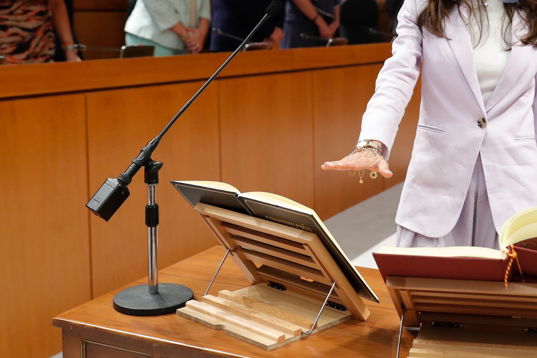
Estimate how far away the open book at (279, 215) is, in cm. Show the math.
Edges: (171, 183), (373, 291)
True size ≈ 35.3 cm
Apparent size = sqrt((373 - 171)^2 + (291 - 183)^2) = 229 px
Focal length ≈ 860 px
Depth = focal length * true size / apparent size = 860 * 35.3 / 229 = 132.6 cm
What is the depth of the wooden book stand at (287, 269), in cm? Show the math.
Edges: (195, 207), (369, 315)
True size ≈ 33.5 cm
Apparent size = sqrt((369 - 195)^2 + (315 - 207)^2) = 205 px
Depth = focal length * true size / apparent size = 860 * 33.5 / 205 = 140.5 cm
